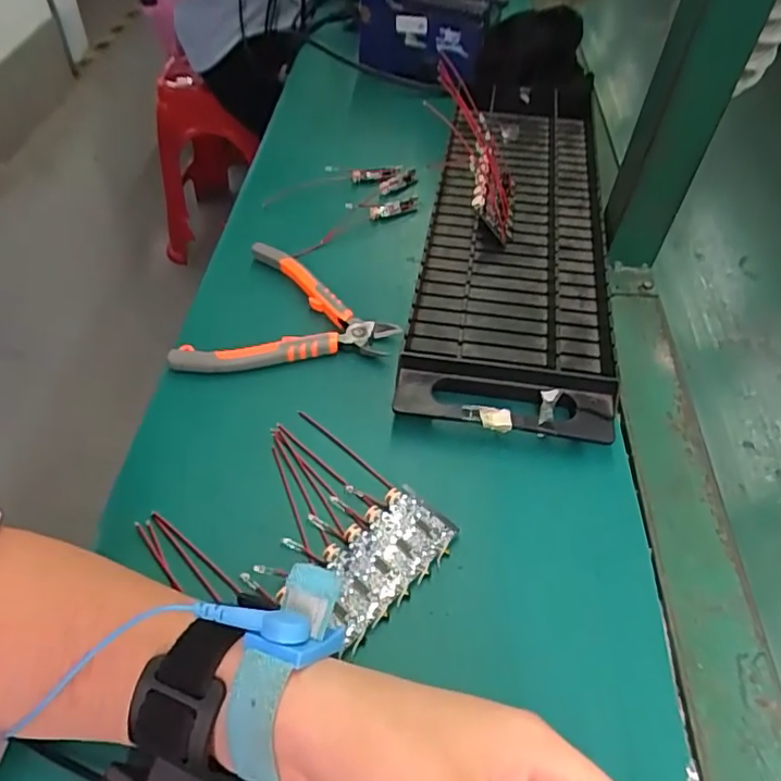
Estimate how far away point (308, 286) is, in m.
0.427
